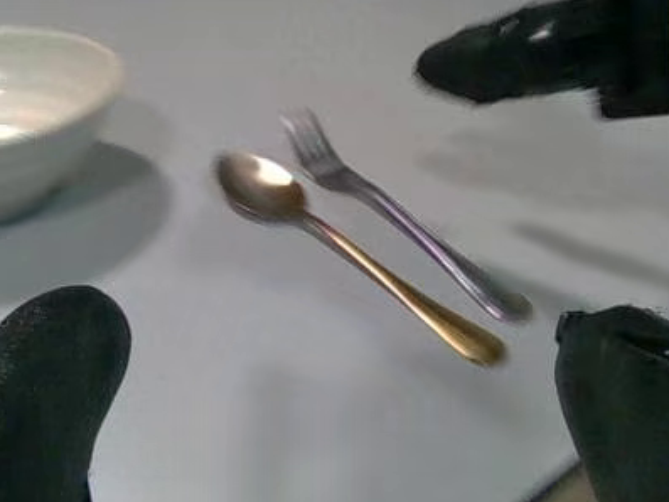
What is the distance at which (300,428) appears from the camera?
0.244 m

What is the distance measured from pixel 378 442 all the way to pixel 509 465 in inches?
1.78

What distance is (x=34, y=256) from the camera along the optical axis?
31.0 centimetres

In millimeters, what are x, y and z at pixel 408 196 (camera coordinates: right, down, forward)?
(38, -28, 367)

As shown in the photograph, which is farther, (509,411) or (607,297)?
(607,297)

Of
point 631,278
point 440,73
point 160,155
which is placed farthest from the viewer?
point 160,155

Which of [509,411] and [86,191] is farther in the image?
[86,191]

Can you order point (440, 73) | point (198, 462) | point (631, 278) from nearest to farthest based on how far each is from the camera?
point (198, 462) → point (440, 73) → point (631, 278)

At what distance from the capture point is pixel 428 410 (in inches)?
10.05

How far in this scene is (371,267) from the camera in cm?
31.6

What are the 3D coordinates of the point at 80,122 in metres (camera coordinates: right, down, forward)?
(-0.111, -0.056, 0.293)

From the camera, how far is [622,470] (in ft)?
0.279

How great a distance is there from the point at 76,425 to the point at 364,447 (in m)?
0.173

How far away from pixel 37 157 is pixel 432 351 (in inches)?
7.33

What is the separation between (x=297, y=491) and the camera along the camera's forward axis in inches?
8.81

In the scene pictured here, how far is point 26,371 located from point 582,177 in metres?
0.369

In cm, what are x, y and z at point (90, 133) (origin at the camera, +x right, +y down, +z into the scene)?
(-11.2, -5.4, 30.8)

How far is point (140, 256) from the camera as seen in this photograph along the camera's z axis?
1.033ft

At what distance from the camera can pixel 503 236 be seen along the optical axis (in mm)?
344

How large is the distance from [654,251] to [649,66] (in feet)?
0.476

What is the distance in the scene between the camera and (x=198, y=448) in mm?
233

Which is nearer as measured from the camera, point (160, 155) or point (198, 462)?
point (198, 462)

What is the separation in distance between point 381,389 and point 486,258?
0.324 feet
